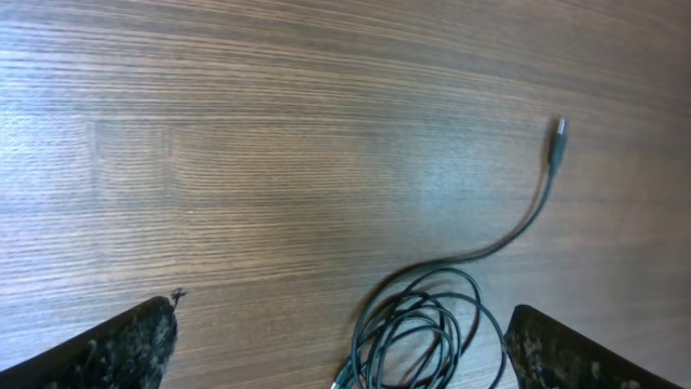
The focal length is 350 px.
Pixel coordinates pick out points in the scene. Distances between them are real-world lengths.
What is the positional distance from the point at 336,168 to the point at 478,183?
0.127m

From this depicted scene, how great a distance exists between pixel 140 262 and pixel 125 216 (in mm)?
29

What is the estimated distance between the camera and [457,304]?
1.024ft

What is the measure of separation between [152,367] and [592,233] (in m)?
0.410

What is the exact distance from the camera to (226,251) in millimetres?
227

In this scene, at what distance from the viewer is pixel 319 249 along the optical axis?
0.251 metres

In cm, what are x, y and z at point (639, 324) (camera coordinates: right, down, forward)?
(36.7, 16.1, 43.2)

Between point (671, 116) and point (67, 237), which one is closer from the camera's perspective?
point (67, 237)

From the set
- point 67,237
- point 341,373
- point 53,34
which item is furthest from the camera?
point 341,373

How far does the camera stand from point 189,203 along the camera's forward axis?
213mm

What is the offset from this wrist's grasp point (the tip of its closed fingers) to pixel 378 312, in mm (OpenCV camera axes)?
(27, 60, 186)

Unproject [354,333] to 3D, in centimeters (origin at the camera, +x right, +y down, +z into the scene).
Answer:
(0.7, 10.8, 27.6)

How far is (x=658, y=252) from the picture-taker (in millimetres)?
413

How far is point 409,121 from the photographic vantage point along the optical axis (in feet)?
0.839

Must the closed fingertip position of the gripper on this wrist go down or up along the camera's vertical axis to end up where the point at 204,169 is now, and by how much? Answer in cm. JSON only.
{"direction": "up", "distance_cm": 5.0}

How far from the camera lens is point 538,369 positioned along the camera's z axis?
82mm

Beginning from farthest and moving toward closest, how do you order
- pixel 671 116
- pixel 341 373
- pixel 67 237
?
1. pixel 671 116
2. pixel 341 373
3. pixel 67 237

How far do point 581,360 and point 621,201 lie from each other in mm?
388

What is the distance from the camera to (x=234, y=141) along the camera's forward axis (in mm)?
215

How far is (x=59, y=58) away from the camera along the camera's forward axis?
0.579ft

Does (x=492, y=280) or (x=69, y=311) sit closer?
(x=69, y=311)

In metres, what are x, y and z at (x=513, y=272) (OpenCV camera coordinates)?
(0.158, 0.073, 0.330)

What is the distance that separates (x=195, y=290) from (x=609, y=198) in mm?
397

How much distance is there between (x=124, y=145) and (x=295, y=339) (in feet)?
0.568

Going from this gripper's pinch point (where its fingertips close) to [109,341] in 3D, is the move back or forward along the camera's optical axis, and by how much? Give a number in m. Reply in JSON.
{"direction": "back", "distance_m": 0.025}

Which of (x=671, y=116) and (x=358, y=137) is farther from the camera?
(x=671, y=116)

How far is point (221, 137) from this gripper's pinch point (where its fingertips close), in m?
0.155
